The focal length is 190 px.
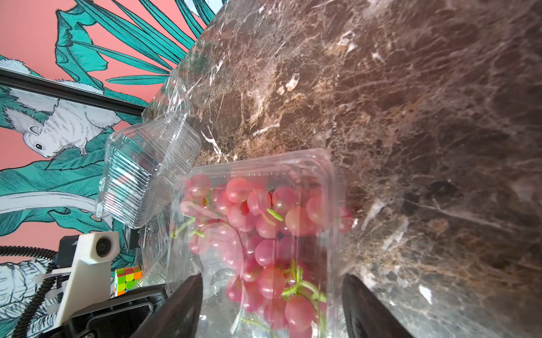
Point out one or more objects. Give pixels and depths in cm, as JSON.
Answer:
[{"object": "empty container", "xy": [145, 176], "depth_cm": 24.3}]

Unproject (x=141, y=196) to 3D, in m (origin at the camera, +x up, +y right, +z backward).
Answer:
(-0.035, -0.174, -0.259)

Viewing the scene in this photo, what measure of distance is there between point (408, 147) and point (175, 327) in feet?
0.475

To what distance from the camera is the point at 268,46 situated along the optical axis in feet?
0.722

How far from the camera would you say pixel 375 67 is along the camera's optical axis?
137mm

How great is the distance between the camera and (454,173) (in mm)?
105

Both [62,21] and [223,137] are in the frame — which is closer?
[223,137]

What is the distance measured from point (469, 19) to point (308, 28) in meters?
0.114

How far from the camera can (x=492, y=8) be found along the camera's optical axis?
0.100 meters

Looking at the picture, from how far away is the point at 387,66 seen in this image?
0.132m

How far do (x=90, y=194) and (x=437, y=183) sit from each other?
81.6 cm

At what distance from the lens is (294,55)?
0.192 meters

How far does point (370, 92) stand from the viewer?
0.138m

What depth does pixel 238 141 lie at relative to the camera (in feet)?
0.819

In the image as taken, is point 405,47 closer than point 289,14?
Yes

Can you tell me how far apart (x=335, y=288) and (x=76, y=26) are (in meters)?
0.595

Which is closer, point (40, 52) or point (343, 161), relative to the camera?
point (343, 161)

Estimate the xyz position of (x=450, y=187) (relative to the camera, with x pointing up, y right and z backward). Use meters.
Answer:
(-0.010, 0.097, -0.105)
